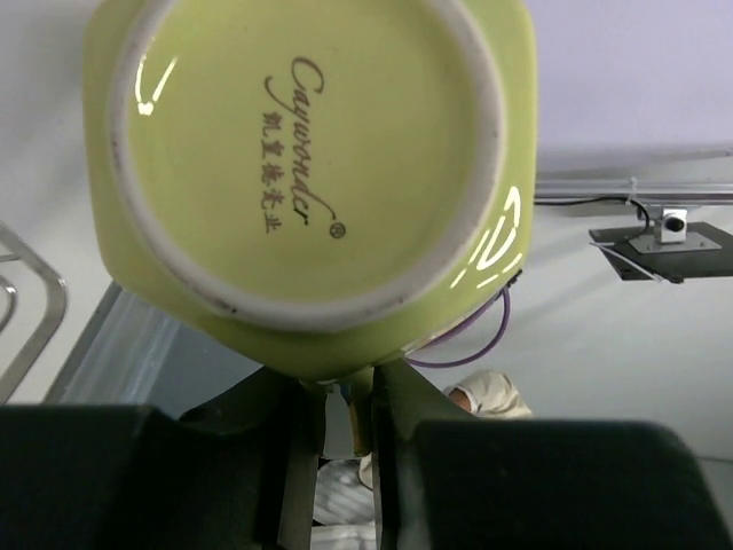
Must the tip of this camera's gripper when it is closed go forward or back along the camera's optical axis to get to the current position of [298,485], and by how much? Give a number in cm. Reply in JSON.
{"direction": "back", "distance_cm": 6.6}

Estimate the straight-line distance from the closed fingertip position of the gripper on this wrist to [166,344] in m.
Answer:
0.394

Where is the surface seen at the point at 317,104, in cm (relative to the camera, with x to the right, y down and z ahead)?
(-0.8, -2.8, 7.2)

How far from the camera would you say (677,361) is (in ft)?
4.504

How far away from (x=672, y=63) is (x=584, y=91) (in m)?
0.107

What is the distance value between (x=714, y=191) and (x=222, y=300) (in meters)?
0.866

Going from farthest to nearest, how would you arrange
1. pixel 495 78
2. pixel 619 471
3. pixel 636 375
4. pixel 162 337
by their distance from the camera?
pixel 636 375 → pixel 162 337 → pixel 495 78 → pixel 619 471

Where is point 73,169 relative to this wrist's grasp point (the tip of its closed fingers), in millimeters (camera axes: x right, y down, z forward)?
(-236, -108, 219)

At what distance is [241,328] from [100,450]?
44 mm

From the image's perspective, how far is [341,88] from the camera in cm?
7.1

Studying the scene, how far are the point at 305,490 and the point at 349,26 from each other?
86mm

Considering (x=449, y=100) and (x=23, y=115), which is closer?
(x=449, y=100)

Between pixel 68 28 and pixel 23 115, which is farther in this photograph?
pixel 68 28

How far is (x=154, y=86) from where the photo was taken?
73mm

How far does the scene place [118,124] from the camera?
73 millimetres

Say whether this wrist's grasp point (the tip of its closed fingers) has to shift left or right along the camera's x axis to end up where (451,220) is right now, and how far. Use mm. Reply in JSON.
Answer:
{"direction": "right", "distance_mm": 20}

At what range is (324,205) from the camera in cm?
7.3

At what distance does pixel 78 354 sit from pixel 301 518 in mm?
373

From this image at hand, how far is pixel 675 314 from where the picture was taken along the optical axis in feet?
3.881

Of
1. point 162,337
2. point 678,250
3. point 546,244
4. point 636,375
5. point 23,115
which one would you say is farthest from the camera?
point 636,375

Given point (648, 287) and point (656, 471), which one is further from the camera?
point (648, 287)

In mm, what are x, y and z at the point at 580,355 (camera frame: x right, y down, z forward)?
(689, 249, 1427)

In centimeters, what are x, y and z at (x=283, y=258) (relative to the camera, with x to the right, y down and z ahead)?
(-1.3, -0.3, 7.3)

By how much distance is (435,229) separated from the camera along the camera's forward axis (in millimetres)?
72

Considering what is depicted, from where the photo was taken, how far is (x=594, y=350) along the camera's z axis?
1388mm

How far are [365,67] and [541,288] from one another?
119.8 centimetres

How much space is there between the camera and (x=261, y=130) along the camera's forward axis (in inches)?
2.85
